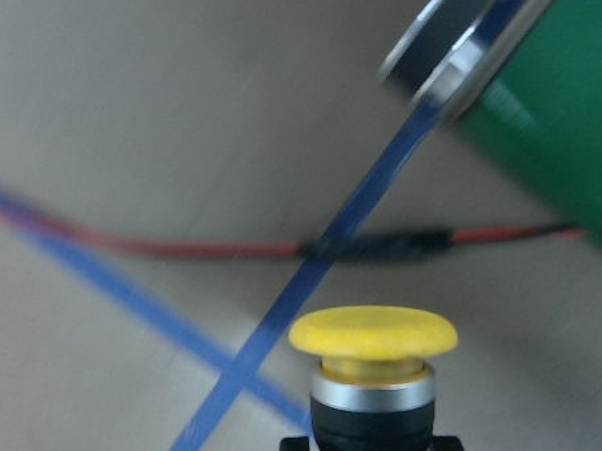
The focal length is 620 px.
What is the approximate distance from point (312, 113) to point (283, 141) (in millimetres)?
16

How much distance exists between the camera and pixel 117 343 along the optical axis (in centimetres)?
24.8

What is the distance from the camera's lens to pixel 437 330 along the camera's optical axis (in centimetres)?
14.6

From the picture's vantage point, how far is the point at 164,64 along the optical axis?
24.5cm

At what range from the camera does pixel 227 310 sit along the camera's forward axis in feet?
0.810

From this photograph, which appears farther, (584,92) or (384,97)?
(384,97)

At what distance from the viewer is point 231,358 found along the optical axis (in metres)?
0.247

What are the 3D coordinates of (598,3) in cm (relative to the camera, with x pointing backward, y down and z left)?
(-17.3, -6.2, -8.3)

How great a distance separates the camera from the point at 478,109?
176 mm

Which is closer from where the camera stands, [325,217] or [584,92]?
[584,92]

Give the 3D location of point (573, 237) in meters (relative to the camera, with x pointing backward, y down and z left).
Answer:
(-0.243, 0.005, -0.108)

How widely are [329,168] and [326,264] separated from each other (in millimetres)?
38

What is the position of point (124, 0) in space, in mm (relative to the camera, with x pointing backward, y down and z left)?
(-245, -87, 68)

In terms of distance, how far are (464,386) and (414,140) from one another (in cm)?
10.1

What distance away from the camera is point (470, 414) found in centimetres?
24.6

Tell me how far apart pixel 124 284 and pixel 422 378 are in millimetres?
145

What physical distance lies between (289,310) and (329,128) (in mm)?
74

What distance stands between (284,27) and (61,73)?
88 mm

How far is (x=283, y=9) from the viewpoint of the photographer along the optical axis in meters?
0.244

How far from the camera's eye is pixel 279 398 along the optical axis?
0.248m
